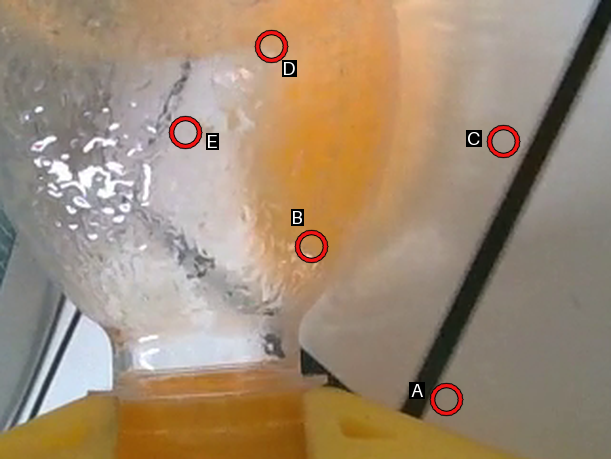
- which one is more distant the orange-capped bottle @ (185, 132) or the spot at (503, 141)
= spot at (503, 141)
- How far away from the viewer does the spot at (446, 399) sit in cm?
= 10.6
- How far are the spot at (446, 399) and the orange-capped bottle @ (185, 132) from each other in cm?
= 5.3
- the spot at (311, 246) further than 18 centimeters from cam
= nope
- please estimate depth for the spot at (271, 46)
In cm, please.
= 8.1
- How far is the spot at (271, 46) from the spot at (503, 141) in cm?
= 4.3
